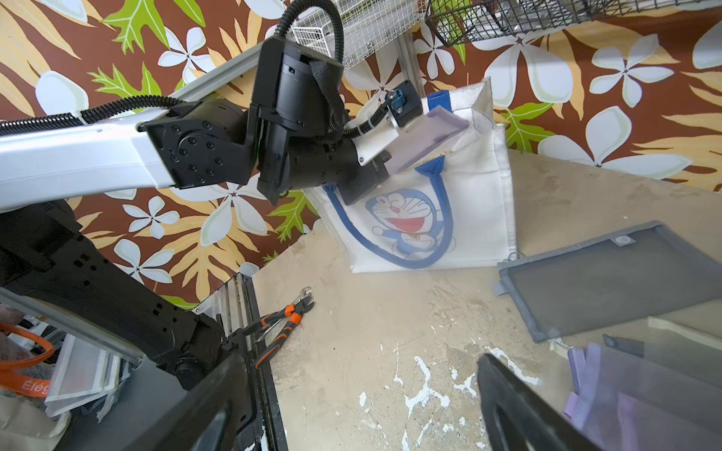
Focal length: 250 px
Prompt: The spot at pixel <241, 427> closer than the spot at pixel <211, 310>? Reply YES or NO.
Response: YES

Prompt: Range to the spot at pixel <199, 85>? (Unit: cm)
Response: 51.7 centimetres

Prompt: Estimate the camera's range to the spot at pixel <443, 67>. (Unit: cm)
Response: 66.9 centimetres

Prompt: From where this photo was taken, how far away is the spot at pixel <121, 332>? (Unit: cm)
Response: 34.1 centimetres

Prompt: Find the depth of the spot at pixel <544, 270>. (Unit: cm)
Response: 38.8 centimetres

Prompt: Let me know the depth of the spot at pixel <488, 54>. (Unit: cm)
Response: 55.2 centimetres

